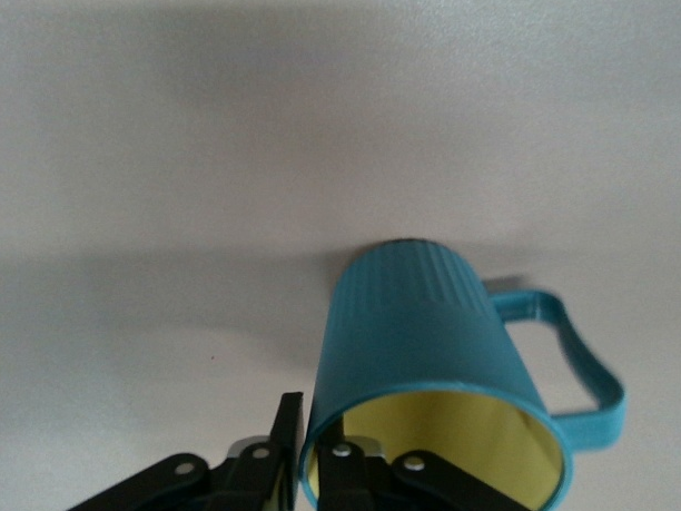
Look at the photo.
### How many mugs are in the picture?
One mug

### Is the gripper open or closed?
Slightly open, around the mug's wall

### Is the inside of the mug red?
No, the inside of the mug is yellow.

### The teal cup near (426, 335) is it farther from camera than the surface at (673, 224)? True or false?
false

